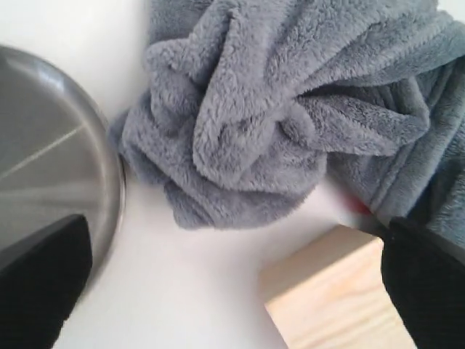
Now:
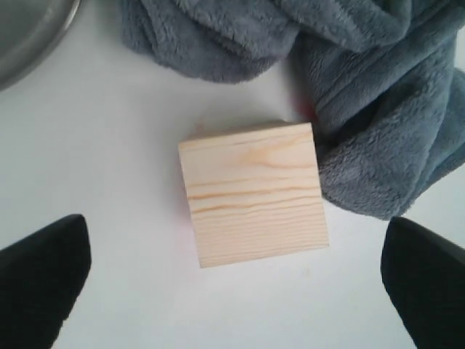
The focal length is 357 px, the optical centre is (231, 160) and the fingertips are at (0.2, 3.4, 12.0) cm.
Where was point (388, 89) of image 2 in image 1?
[434, 172]
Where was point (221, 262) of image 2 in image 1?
out of view
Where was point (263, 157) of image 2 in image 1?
[349, 287]
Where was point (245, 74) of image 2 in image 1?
[293, 204]
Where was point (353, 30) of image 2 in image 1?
[380, 139]
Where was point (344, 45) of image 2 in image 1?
[378, 154]
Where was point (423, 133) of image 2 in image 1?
out of view
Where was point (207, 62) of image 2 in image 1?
[259, 213]
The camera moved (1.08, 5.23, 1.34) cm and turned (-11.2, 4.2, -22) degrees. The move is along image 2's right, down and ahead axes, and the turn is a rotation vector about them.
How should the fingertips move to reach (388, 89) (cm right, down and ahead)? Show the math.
Match in image 1: (434, 172)
Lens distortion: small
Without the rotation = (434, 172) rotated by (11.2, -4.2, 22) degrees = (395, 172)
Disparity in y = 172 - 89 = 83 px
Pixels from centre = 172 - 160 = 12 px
Depth = (focal length * move down - pixels from centre * move ahead) / disparity = (357 * 5.23 - 12 * 1.34) / 83 = (1867.11 - 16.08) / 83 = 1851.03 / 83 = 22.3 cm
Right of the camera = (x - centre x) * depth / focal length = (388 - 231) * 22.3 / 357 = 9.8 cm
Down from the camera = (y - centre y) * depth / focal length = (89 - 160) * 22.3 / 357 = -4.4 cm
From the fingertips = (right, down, depth) - fingertips = (9.8, -4.4, 22.3) - (0.2, 3.4, 12.0) = (9.6, -7.8, 10.3) cm
Is that point where the fingertips would close? no
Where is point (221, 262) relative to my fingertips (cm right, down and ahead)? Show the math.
Match in image 1: out of view, so can't triangulate
Depth by eye ~ 21.0 cm
Right of the camera = (x - centre x) * depth / focal length = (221 - 231) * 21.0 / 357 = -0.6 cm
Down from the camera = (y - centre y) * depth / focal length = (262 - 160) * 21.0 / 357 = 6.0 cm
From the fingertips = (right, down, depth) - fingertips = (-0.6, 6.0, 21.0) - (0.2, 3.4, 12.0) = (-0.8, 2.6, 9.0) cm
Is that point where the fingertips would close? no
